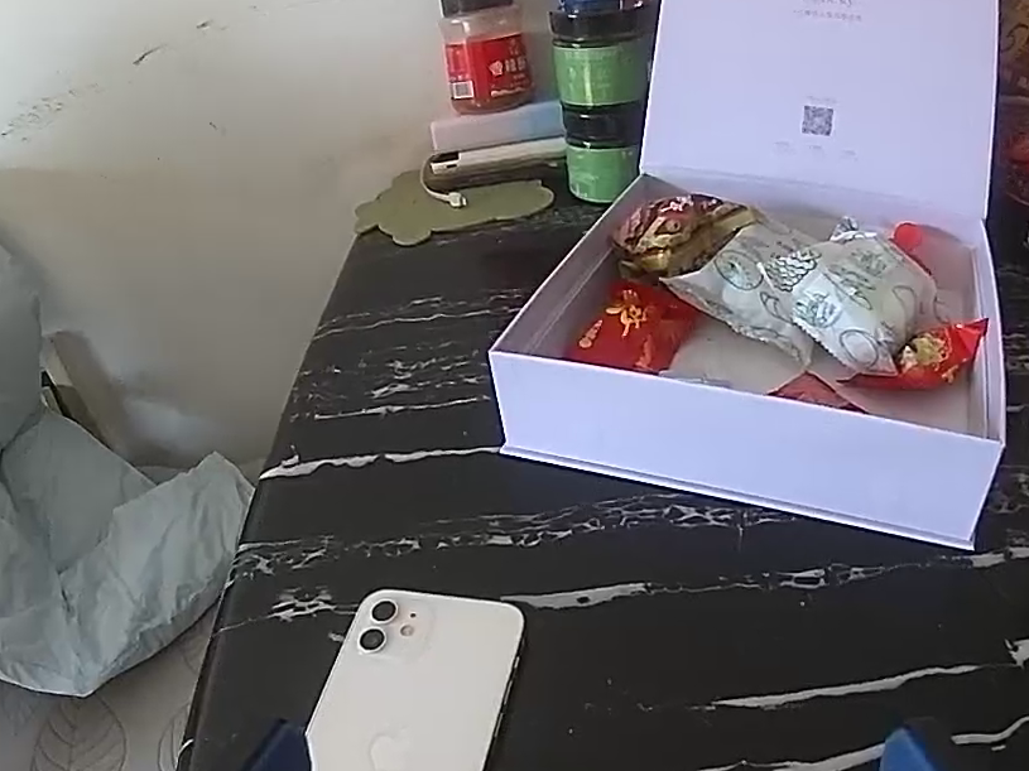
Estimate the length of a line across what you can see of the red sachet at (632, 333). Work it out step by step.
Real span ≈ 4.5 cm
Endpoints: (601, 312), (672, 359)
Span in pixels = sqrt((672 - 601)^2 + (359 - 312)^2) = 85 px
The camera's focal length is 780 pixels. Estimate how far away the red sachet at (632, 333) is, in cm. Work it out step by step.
Distance from the camera = focal length * real span / span in pixels = 780 * 4.5 / 85 = 41.3 cm
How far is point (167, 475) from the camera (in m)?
0.830
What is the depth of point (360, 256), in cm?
55.7
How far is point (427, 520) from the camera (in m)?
0.349
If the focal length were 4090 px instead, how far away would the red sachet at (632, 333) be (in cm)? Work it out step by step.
Distance from the camera = focal length * real span / span in pixels = 4090 * 4.5 / 85 = 216.5 cm
